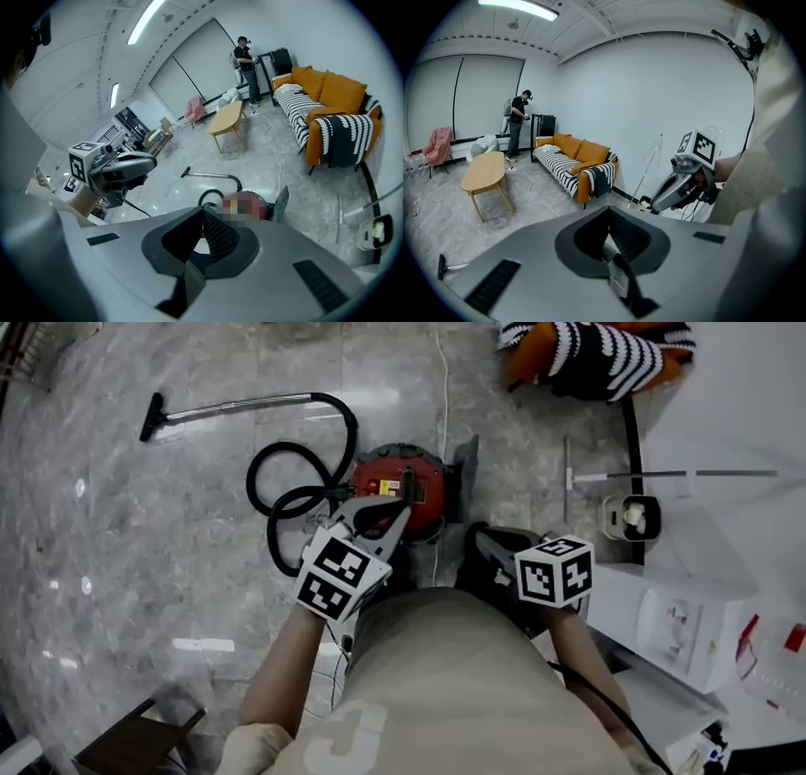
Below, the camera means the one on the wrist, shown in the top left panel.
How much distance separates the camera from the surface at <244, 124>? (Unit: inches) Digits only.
68.4
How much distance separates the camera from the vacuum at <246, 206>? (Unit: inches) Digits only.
17.8
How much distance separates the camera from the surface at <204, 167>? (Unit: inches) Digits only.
62.8
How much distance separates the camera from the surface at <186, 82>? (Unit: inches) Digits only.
108.8
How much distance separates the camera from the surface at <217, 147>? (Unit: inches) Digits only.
68.8
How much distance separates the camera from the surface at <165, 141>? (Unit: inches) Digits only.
168.4
